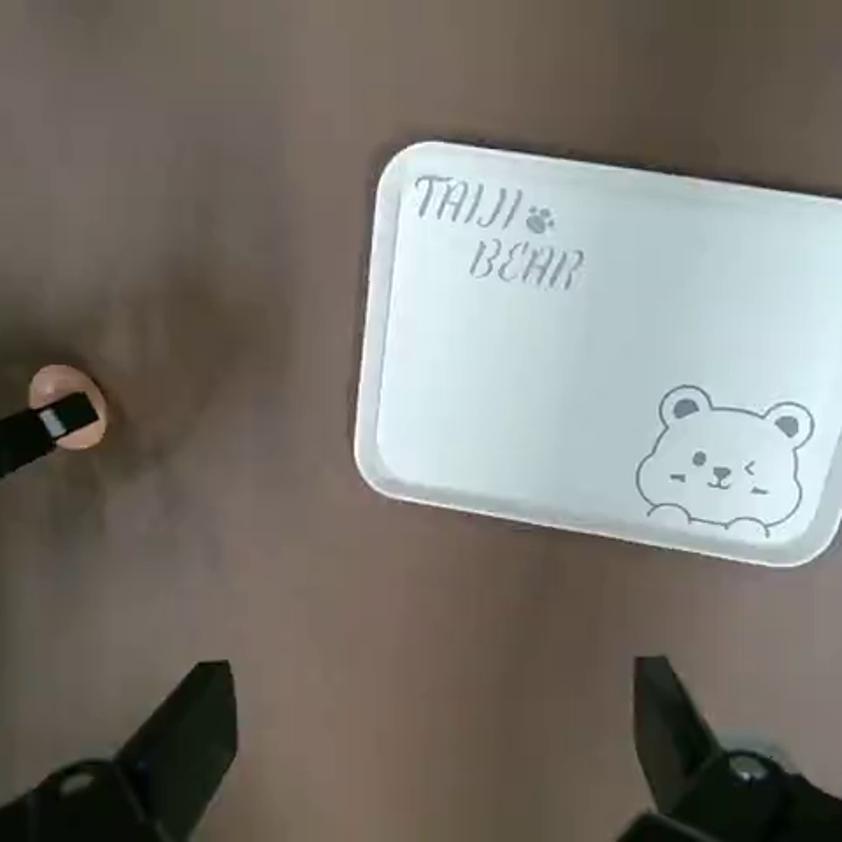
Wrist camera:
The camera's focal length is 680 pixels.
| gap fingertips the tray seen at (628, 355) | 29 centimetres |
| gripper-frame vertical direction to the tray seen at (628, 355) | up |
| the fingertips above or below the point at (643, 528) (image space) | below |
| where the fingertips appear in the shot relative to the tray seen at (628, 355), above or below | below |
